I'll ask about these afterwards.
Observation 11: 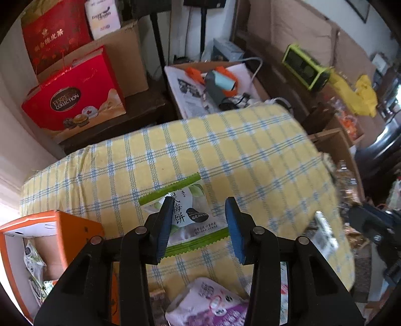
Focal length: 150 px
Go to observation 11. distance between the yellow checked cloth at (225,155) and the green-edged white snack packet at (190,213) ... 108 mm
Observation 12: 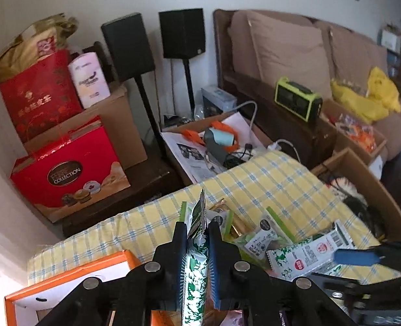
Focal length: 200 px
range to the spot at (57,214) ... 516 mm
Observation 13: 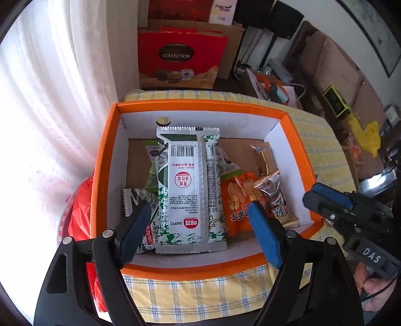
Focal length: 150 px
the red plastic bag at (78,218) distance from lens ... 241 mm
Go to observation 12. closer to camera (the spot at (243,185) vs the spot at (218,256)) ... The spot at (218,256)
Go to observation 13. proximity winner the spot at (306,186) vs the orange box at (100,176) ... The orange box at (100,176)
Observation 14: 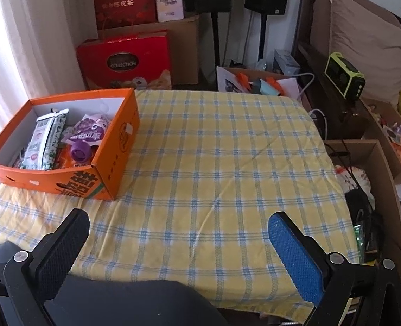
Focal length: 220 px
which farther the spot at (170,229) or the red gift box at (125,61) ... The red gift box at (125,61)
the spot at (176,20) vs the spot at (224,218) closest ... The spot at (224,218)
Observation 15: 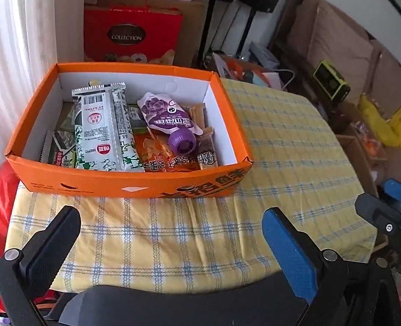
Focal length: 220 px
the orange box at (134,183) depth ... 188 mm
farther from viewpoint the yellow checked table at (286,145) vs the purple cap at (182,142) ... The yellow checked table
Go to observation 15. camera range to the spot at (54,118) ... 253 mm
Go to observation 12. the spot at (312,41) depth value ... 810 mm
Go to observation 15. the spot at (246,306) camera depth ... 175 mm
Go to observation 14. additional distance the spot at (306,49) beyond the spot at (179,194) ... 518 mm
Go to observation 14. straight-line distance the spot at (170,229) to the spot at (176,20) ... 703 mm
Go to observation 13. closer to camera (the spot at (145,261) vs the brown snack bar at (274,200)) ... The spot at (145,261)
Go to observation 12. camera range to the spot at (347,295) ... 97 mm
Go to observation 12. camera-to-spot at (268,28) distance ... 717 mm
